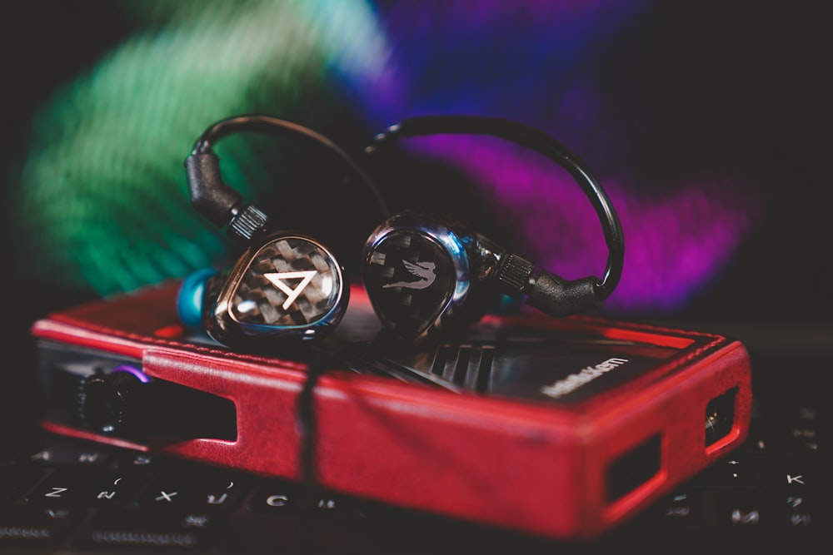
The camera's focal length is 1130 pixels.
what is distance of the black in-ear earphone seen at column 466, row 260 to the camera
(in millimetres) Answer in JSON. Answer: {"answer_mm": 227}
what is distance of the surface at column 233, row 454 to the camera
(in millimetres) Answer in JSON. Answer: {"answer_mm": 228}
what is distance of the red leather case to the camera
(in millimetres) Answer in JSON. Answer: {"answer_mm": 199}
